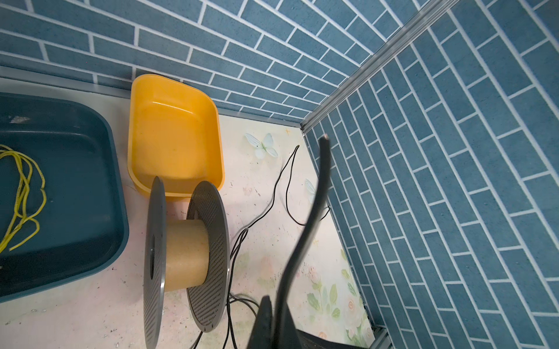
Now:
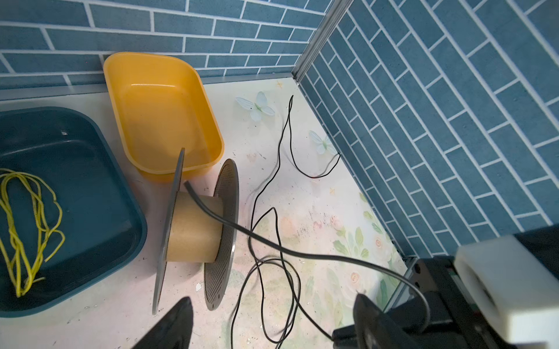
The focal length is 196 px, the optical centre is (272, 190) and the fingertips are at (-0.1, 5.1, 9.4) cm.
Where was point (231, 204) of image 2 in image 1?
[215, 233]
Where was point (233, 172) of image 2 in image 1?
[219, 204]
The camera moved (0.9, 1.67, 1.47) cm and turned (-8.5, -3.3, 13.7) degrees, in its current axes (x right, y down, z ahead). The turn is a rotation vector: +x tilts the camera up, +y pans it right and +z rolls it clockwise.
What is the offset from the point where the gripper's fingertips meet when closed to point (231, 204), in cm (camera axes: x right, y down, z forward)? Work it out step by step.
Same point in image 1: (215, 233)
Lens distortion: small, but non-square pixels can throw off triangulation
Depth by eye ~ 24.4 cm
Right of the camera = (x - centre x) * depth / focal length = (231 - 272) * 24.4 / 196 = -5.1 cm
Down from the camera = (y - centre y) * depth / focal length = (204 - 190) * 24.4 / 196 = 1.7 cm
From the fingertips = (right, down, depth) - fingertips = (-5.1, 1.7, 24.4) - (-0.1, 5.1, 9.4) = (-5.0, -3.4, 15.0) cm
Would closing now pinch that exact spot? no
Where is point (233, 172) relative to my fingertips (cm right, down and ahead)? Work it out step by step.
Same point in image 1: (219, 204)
Lens distortion: small, but non-square pixels can throw off triangulation
Depth by eye ~ 24.9 cm
Right of the camera ~ -4.9 cm
Down from the camera ~ -2.1 cm
From the fingertips = (right, down, depth) - fingertips = (-4.9, -2.1, 24.9) - (-0.1, 5.1, 9.4) = (-4.8, -7.2, 15.5) cm
Would closing now pinch that exact spot? no
